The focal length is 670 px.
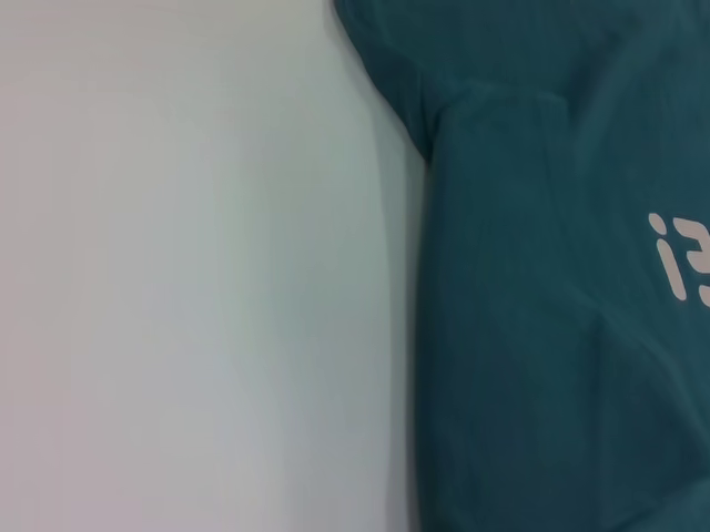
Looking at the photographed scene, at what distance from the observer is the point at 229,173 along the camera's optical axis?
23.6 cm

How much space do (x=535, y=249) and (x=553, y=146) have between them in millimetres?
55

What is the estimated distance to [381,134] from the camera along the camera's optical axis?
0.284m

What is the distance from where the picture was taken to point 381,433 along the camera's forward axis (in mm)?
218

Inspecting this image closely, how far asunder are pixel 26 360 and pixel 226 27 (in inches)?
6.09

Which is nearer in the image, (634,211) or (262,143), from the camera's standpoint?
(262,143)

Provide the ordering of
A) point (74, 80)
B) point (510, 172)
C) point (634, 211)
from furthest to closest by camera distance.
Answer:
point (634, 211)
point (510, 172)
point (74, 80)

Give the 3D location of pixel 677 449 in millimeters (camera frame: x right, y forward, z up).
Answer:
(123, 254, -67)

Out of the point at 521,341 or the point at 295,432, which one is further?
the point at 521,341

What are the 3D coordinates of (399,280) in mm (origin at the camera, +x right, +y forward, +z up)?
(20, 252, -4)

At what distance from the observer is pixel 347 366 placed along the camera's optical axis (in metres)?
0.224

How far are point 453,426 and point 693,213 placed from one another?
23.0 centimetres

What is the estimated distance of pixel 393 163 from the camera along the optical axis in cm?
27.9

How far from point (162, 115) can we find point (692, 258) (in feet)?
0.888

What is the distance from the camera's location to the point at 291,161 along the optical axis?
0.829ft

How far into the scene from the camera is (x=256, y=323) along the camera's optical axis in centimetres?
21.5

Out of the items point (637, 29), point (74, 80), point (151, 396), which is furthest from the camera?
point (637, 29)

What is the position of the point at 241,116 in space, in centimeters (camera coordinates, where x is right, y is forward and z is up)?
(-3.9, 25.1, 5.7)

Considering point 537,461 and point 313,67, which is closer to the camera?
point 537,461

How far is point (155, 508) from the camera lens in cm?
17.6

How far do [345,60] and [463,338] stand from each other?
0.135m

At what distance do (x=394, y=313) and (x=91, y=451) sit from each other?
0.112 metres

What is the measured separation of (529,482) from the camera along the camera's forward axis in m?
0.224
